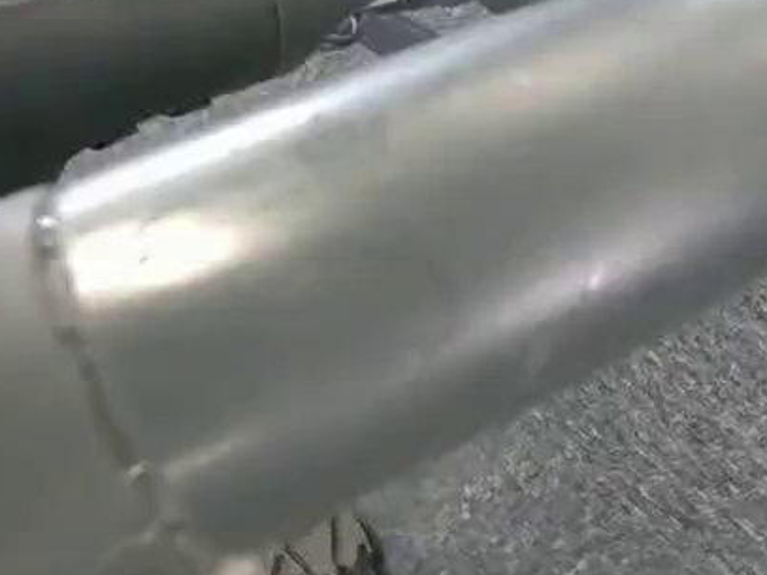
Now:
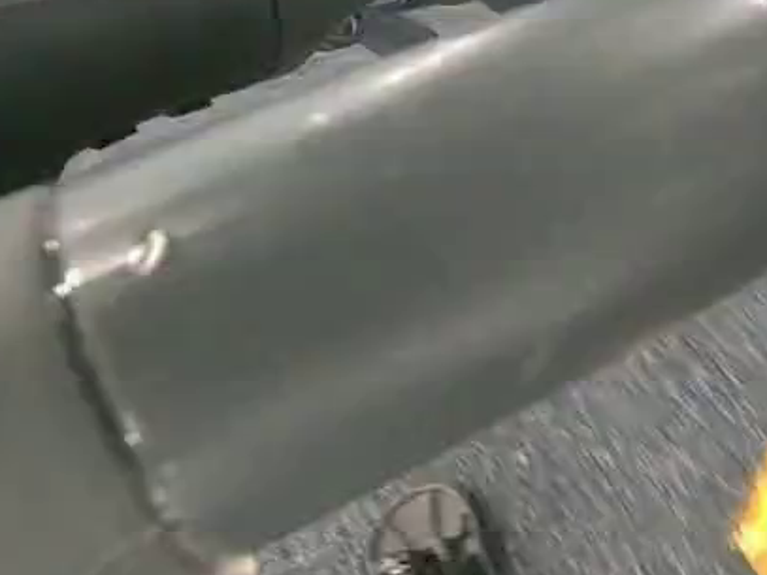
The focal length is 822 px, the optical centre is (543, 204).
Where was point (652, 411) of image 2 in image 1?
[549, 438]
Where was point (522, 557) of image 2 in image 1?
[413, 573]
